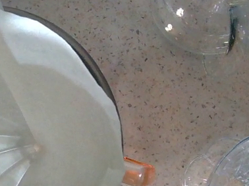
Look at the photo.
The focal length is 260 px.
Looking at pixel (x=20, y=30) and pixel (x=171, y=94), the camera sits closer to pixel (x=20, y=30).
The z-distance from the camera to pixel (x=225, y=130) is 24.9 cm.
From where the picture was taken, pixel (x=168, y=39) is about 26.3 cm away.
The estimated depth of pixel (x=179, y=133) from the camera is 24.9 cm.
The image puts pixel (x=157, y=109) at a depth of 25.2 cm.
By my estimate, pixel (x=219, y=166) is 16.6 cm from the camera.
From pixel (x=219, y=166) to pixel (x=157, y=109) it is 9.6 cm.
